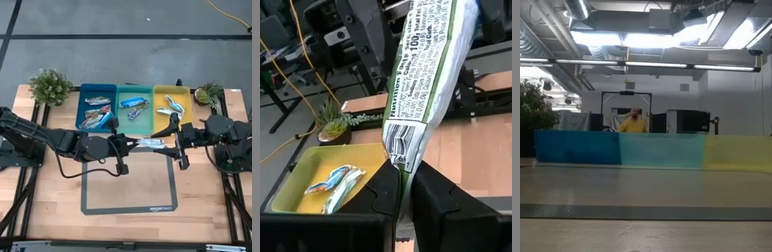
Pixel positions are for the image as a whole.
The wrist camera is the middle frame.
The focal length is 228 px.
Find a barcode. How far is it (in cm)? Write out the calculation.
Pixel: (399, 138)
Endpoints: (397, 153), (401, 125)
Size in pixels = √((401 - 397)² + (153 - 125)²) = 28 px
True size ≈ 1.2 cm
Depth = focal length · true size / size in pixels = 228 · 1.2 / 28 = 9.8 cm
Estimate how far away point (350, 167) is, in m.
0.564
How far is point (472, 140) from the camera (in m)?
0.504
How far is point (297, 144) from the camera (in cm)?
248.9
